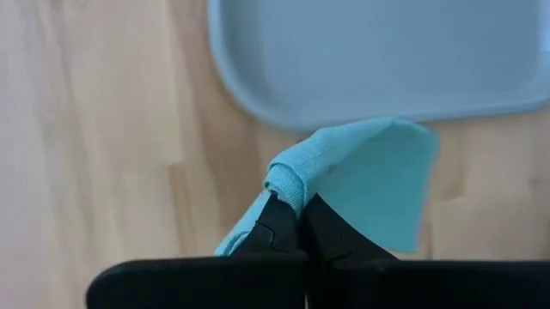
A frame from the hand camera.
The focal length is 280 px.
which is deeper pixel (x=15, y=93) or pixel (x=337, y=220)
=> pixel (x=15, y=93)
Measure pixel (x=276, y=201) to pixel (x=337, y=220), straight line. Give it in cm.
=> Estimated: 2.2 cm.
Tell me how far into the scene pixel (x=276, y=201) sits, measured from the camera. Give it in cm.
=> 9.2 cm.
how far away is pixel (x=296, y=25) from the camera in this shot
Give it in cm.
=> The depth is 21.2 cm.
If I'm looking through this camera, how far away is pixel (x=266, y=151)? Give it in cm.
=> Estimated at 21.9 cm.
